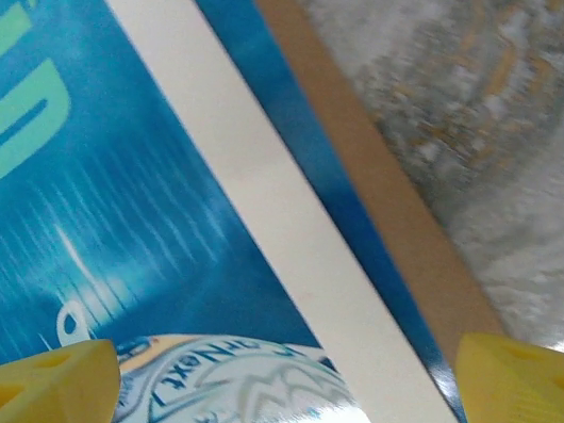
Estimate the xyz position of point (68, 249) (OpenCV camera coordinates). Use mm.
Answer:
(-82, 15, 159)

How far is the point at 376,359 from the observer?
13.0 centimetres

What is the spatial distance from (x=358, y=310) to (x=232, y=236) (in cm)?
4.6

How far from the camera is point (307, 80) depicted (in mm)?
121

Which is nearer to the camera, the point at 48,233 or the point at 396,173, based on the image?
the point at 396,173

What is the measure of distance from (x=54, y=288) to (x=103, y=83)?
0.083 m

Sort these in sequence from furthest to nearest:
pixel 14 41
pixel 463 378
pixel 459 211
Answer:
pixel 14 41
pixel 459 211
pixel 463 378

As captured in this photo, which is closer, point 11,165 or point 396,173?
point 396,173

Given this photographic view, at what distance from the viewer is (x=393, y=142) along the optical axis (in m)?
0.118

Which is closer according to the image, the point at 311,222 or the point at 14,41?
the point at 311,222

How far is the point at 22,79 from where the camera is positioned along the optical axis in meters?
0.151

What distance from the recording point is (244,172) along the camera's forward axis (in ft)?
0.432

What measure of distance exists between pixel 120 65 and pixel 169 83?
2.0 cm

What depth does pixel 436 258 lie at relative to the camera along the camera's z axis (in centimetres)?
12.0

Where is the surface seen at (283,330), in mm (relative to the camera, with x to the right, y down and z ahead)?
(1, 39, 138)

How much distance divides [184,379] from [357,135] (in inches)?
4.20

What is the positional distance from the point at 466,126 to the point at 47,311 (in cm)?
16.8

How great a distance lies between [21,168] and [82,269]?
45 mm

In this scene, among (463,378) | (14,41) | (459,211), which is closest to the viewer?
(463,378)

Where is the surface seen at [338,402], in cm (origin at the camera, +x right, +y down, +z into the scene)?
(1.9, 6.2, 13.7)

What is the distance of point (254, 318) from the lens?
0.140 metres

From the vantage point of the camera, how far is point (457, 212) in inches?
4.57

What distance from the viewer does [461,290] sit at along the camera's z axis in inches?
4.69
